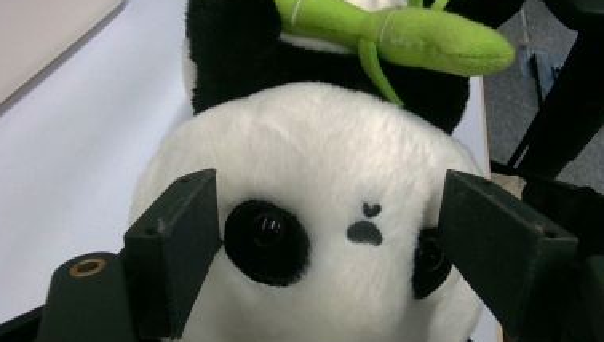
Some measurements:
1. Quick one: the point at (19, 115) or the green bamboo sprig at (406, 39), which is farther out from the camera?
point at (19, 115)
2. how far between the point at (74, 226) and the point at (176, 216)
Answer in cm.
16.8
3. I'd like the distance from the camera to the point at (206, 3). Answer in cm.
12.4
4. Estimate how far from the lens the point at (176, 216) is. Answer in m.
0.068
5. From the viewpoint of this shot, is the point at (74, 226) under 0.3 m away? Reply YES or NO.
YES
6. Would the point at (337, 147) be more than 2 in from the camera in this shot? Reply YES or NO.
YES
